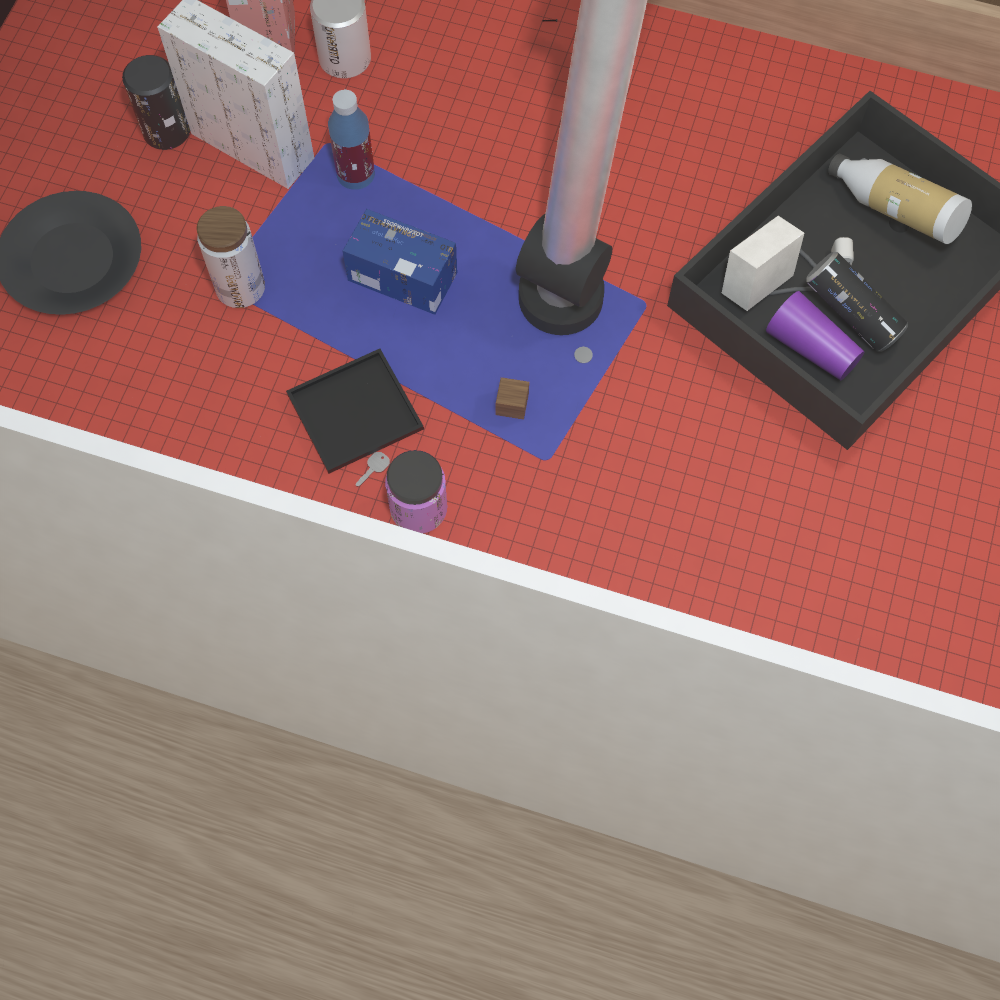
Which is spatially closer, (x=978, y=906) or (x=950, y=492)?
(x=950, y=492)

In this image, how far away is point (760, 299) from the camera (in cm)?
180.3

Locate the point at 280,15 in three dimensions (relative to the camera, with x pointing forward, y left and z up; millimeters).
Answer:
(1876, 295, 652)

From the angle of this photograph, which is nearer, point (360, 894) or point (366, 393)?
point (366, 393)

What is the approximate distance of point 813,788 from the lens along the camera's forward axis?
5.149ft

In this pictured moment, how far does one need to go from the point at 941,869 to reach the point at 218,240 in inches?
46.28

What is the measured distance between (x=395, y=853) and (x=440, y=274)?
959 mm

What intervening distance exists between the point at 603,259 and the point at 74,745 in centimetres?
120.9

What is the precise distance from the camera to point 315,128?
193.2cm

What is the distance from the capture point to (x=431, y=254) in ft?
5.798

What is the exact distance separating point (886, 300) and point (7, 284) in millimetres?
1147

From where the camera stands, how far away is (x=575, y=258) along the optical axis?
5.542ft

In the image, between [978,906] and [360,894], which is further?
[360,894]

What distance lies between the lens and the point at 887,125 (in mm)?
1879

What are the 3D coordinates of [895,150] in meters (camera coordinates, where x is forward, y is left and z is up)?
(1.903, -0.540, 0.477)

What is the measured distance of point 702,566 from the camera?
1687 millimetres

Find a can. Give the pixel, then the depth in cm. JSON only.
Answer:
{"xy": [341, 36], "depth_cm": 188.2}

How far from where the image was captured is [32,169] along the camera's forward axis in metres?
1.903
